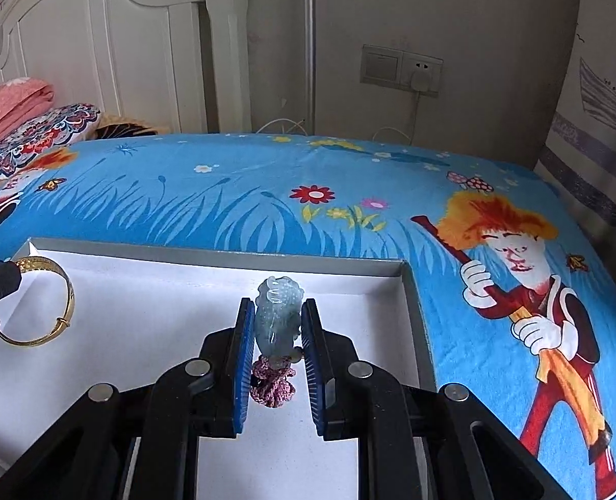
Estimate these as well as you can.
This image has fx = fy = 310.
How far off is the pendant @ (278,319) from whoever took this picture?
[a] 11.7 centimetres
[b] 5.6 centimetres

a

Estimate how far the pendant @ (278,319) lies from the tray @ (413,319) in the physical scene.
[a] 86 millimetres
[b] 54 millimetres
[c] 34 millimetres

a

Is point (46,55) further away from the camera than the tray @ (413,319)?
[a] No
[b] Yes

b

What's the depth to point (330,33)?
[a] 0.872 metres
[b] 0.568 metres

b

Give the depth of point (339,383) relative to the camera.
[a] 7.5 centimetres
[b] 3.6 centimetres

a

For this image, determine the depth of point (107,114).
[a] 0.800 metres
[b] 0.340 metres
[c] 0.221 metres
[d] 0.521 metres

a

